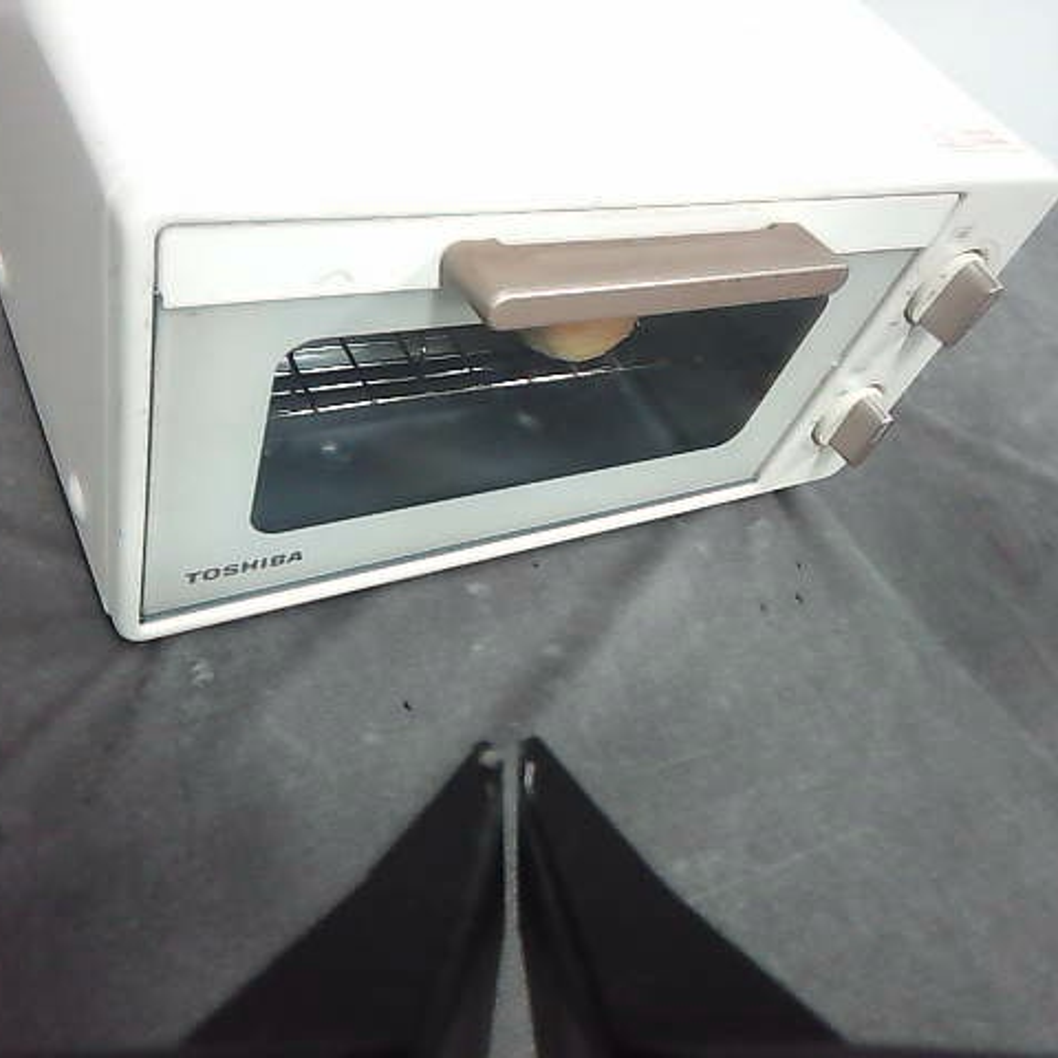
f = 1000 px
- the handle width (real) (inches): 0.9
- distance from camera to the handle (inches): 10.4
